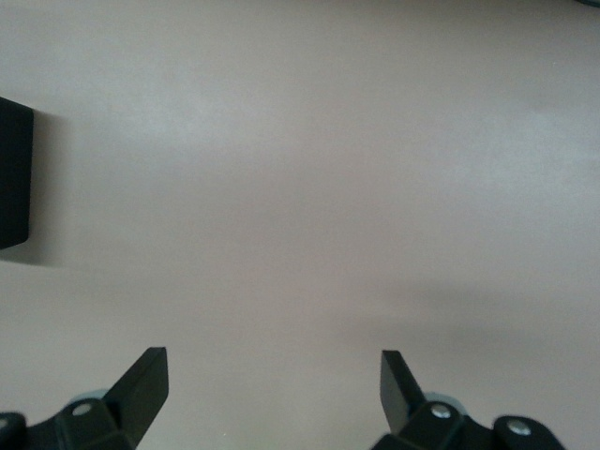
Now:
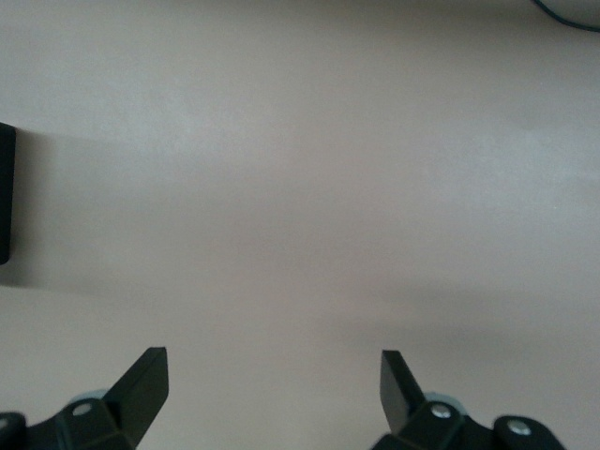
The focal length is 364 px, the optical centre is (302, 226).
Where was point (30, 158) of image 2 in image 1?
[47, 140]
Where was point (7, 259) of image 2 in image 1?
[26, 239]
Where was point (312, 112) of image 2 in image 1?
[323, 93]
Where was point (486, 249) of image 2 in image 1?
[495, 230]
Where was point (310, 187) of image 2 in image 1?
[321, 168]
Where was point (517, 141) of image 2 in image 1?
[527, 121]
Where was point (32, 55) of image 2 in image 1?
[48, 38]
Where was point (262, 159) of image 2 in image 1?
[273, 140]
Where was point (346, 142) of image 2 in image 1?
[357, 122]
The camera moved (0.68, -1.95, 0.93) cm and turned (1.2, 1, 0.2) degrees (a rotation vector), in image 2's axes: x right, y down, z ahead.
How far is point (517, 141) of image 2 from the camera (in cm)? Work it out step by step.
Same point in image 1: (527, 121)
Lens distortion: small
With the camera's turn undone = (527, 121) rotated by (-1.2, -1, -0.2) degrees = (517, 130)
Parallax in y = 130 - 141 = -11 px
Pixels from centre = 130 - 226 = -96 px
Depth = (focal length · move down - pixels from centre · move ahead) / parallax = (364 · (-1.95) - (-96) · 0.93) / (-11) = (-709.8 - (-89.28)) / (-11) = -620.52 / (-11) = 56.4 cm
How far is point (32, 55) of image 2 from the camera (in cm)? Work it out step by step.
Same point in image 1: (48, 38)
Lens distortion: small
With the camera's turn undone = (48, 38) rotated by (-1.2, -1, -0.2) degrees = (41, 46)
Parallax in x = 41 - 32 = 9 px, too small to triangulate
Depth ≈ 55.5 cm
